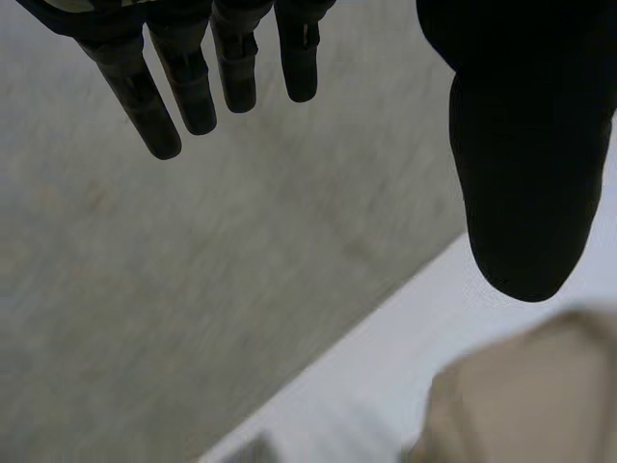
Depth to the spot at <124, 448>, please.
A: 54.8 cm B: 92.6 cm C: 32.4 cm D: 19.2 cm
A
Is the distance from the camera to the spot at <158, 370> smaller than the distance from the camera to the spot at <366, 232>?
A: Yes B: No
A
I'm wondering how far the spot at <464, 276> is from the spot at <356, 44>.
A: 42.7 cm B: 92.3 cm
A
